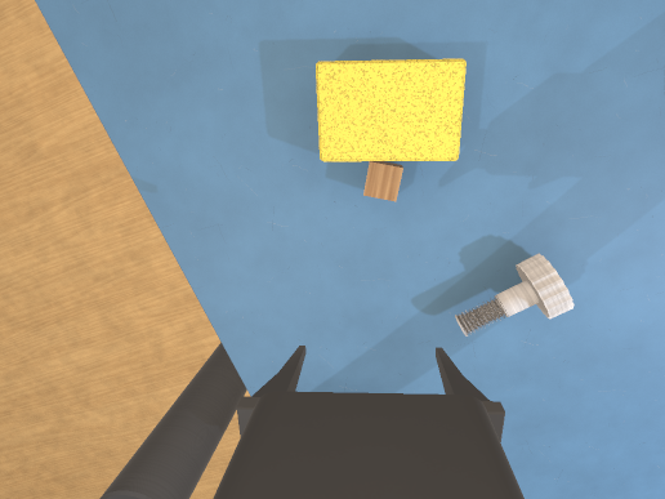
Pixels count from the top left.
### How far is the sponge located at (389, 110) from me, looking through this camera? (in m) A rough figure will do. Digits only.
0.23

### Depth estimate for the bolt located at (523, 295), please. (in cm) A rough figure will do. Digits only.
26

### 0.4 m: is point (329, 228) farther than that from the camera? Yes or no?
No

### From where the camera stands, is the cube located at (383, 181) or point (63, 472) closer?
cube located at (383, 181)

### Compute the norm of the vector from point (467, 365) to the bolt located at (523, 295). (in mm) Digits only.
98

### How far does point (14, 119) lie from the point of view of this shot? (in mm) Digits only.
1180

